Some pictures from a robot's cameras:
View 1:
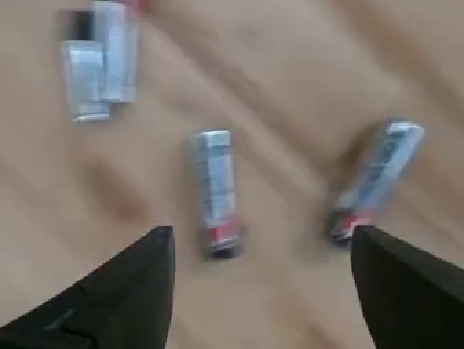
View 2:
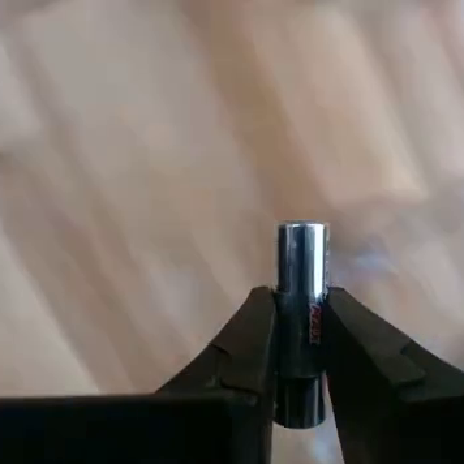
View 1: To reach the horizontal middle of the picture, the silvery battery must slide left.
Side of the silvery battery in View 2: right.
